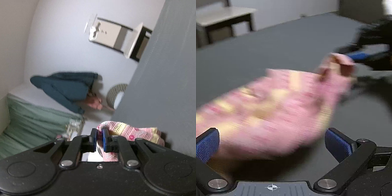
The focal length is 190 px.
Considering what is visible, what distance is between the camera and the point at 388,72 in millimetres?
430

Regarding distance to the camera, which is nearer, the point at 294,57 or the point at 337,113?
the point at 337,113

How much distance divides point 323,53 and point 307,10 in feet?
6.263

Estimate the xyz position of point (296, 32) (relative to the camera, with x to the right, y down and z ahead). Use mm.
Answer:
(13, -229, 639)

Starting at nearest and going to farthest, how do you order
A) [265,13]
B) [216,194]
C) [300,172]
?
[216,194], [300,172], [265,13]

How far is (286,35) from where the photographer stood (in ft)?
2.021

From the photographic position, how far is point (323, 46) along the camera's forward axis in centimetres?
54.4

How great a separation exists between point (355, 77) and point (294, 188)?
0.383 metres

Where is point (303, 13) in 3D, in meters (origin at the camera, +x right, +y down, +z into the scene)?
(0.134, -1.029, 2.135)

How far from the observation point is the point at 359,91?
0.370 m

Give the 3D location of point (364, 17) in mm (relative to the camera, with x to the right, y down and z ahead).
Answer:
(968, -1051, 2237)

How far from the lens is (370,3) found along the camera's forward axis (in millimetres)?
2053

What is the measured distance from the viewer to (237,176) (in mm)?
221

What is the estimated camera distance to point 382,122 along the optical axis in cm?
30.2

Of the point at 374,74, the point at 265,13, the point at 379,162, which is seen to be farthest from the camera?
the point at 265,13

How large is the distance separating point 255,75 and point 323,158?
0.246 metres

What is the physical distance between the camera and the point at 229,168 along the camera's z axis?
22.4cm

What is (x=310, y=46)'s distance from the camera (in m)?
0.544

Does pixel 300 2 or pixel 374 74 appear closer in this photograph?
pixel 374 74

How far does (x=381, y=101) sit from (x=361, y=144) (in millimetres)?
281

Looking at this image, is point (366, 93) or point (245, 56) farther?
point (245, 56)

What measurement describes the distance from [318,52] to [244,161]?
0.374 metres

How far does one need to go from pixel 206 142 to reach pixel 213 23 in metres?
1.164
